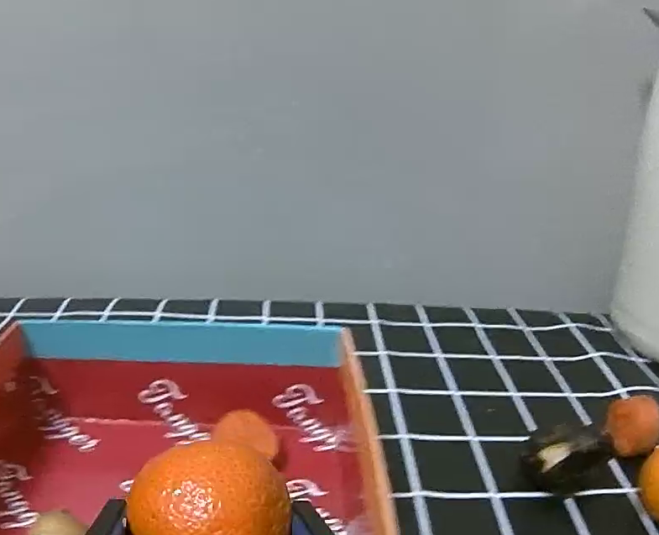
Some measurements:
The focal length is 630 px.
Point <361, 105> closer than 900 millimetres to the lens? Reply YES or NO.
YES

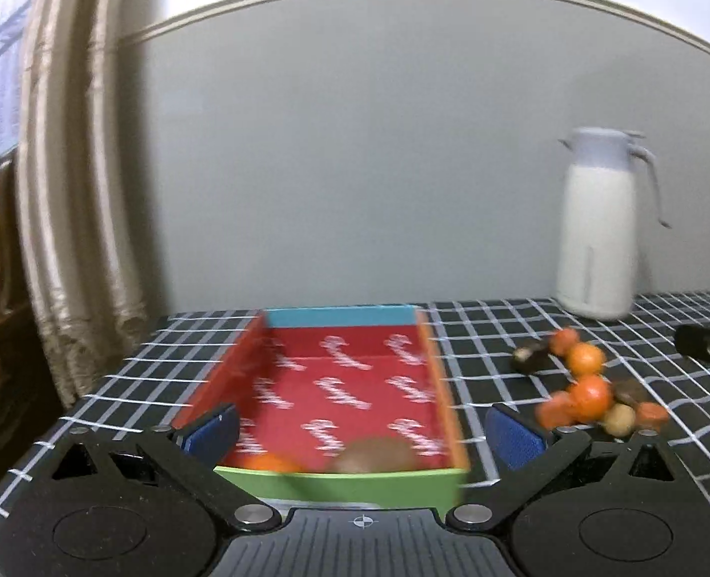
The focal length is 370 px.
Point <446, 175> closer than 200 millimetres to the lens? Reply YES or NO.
NO

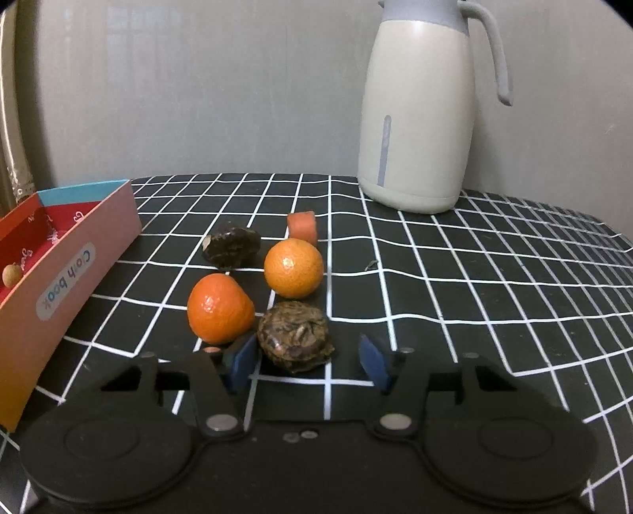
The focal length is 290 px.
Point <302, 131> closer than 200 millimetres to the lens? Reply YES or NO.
NO

